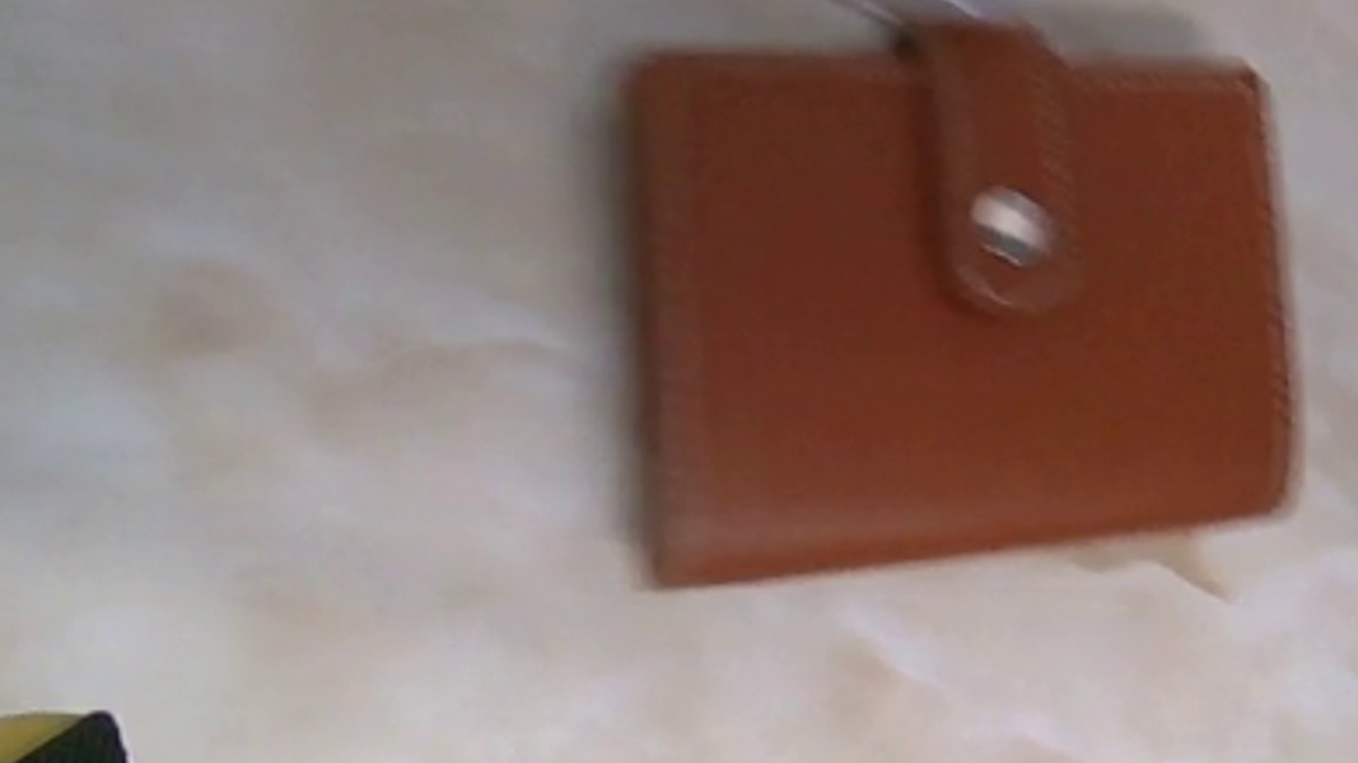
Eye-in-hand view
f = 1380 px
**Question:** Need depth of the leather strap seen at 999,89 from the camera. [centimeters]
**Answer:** 20.1 cm.

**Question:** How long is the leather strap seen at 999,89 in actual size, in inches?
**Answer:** 1.7 in.

